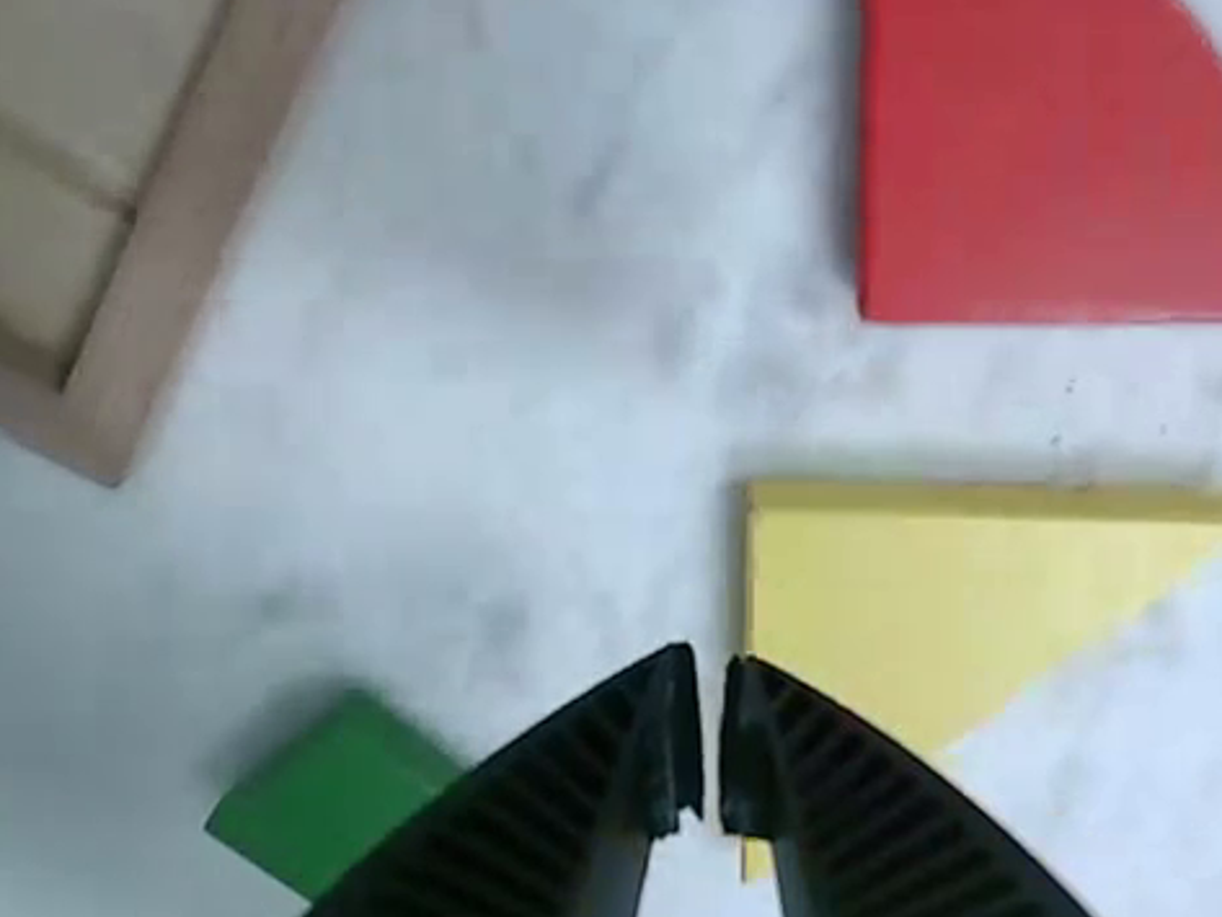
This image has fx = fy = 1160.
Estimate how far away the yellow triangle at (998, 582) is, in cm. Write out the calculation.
Real span ≈ 3.3 cm
Edges: (997, 714), (999, 482)
Span in pixels = √((999 - 997)² + (714 - 482)²) = 232 px
Depth = focal length · real span / span in pixels = 1160 · 3.3 / 232 = 16.5 cm
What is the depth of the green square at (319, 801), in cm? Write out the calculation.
Real span ≈ 3.1 cm
Edges: (250, 862), (410, 723)
Span in pixels = √((410 - 250)² + (862 - 723)²) = 212 px
Depth = focal length · real span / span in pixels = 1160 · 3.1 / 212 = 17.0 cm
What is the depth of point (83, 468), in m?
0.149
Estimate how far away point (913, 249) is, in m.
0.134
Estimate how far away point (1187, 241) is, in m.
0.133
